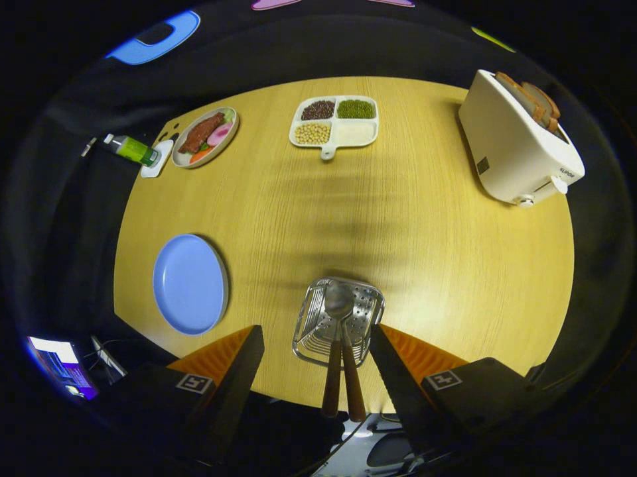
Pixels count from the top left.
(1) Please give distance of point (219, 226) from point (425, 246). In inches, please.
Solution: 13.6 in.
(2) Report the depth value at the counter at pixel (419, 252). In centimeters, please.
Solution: 27.6 cm.
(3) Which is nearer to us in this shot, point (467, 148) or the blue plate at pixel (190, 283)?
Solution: Point (467, 148).
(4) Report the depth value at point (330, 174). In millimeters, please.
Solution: 337 mm.
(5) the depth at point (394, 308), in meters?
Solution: 0.269 m.
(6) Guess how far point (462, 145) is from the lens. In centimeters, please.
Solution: 28.7 cm.
